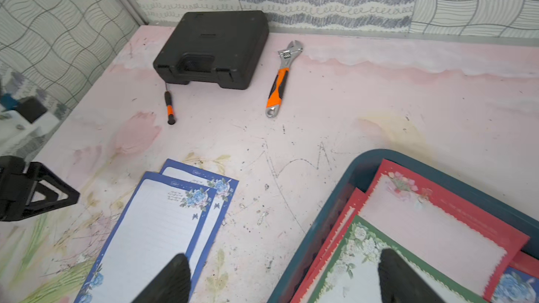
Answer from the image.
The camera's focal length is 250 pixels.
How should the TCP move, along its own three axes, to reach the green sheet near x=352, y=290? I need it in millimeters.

It's 90mm right, 234mm down and 135mm forward.

